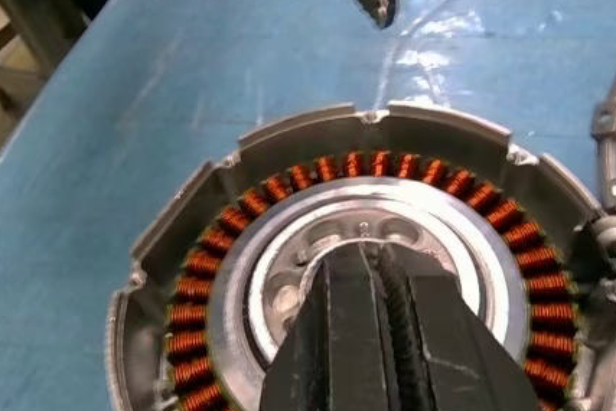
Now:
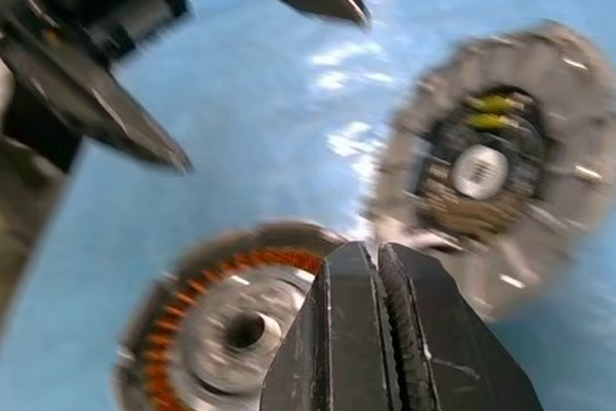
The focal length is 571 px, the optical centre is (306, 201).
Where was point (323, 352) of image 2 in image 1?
on the gripper
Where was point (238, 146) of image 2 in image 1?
[345, 9]
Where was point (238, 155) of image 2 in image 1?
[343, 21]
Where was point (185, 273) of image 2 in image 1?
[258, 165]
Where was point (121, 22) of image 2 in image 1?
out of view
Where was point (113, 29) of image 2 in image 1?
out of view
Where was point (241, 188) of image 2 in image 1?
[342, 65]
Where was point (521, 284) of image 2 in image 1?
out of view
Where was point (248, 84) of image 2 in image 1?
out of view
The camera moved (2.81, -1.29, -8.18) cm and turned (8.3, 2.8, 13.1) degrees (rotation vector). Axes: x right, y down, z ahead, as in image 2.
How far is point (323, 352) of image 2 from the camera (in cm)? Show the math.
Match in image 1: it moves with the camera, so can't triangulate
Depth ≈ 7.0 cm
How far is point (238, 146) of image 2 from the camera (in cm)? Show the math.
Match in image 1: (345, 9)
Lens distortion: small
Without the rotation = (345, 9) rotated by (-8.3, -2.8, -13.1) degrees = (283, 96)
Parallax in y = 96 − 146 = -50 px
Pixels from centre = 96 − 201 = -105 px
Depth = (focal length × move down − pixels from centre × move ahead) / parallax = (571 × (-1.29) − (-105) × (-8.18)) / (-50) = (-736.59 − 858.9) / (-50) = -1595.49 / (-50) = 31.9 cm
